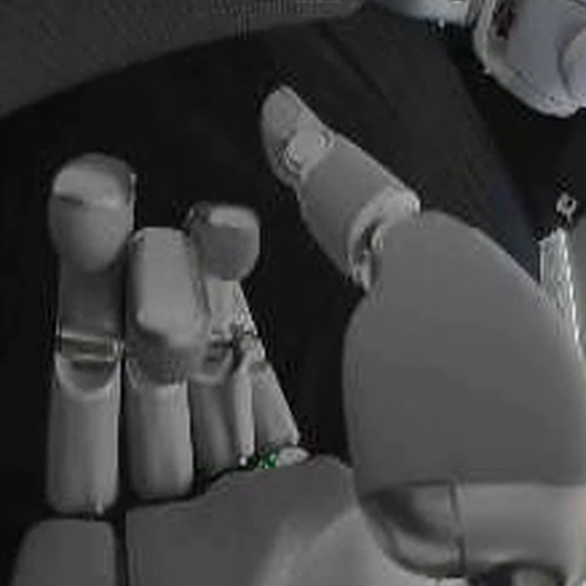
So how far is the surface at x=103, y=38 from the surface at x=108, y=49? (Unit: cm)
1.7 cm
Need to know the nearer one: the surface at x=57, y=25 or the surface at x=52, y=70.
the surface at x=57, y=25
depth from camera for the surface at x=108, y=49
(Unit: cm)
24.4 cm
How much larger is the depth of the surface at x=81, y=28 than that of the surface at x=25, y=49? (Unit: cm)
2.8 cm
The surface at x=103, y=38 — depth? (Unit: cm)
22.7 cm
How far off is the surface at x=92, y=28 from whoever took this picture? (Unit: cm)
20.9 cm
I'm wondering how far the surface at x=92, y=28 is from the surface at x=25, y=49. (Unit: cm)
5.4 cm
